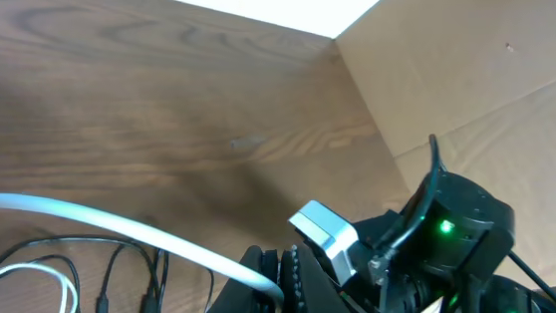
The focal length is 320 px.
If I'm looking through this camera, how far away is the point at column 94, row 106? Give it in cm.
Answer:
About 42.7 cm from the camera.
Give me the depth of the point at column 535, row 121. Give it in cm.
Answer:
Depth: 70.2 cm.
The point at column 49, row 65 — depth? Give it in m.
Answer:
Looks like 0.410 m.
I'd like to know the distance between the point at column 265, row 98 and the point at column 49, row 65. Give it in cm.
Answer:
They're about 37.6 cm apart.
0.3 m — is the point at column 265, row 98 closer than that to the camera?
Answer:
no
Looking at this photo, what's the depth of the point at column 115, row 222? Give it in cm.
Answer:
It's about 8.6 cm away.
